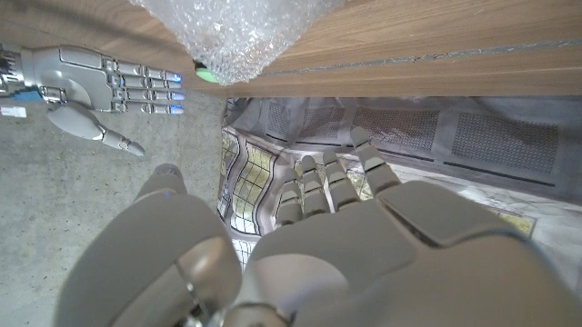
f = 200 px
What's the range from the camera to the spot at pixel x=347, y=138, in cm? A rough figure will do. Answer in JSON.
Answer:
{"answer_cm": 62}
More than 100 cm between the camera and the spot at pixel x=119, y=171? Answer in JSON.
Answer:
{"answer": false}
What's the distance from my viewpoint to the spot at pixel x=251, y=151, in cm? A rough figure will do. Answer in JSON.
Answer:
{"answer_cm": 91}
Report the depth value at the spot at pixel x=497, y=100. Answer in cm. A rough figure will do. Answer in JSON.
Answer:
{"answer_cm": 46}
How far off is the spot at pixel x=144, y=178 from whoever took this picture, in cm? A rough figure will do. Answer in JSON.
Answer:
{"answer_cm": 83}
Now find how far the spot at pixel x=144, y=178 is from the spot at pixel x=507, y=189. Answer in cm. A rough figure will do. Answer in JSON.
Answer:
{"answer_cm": 113}
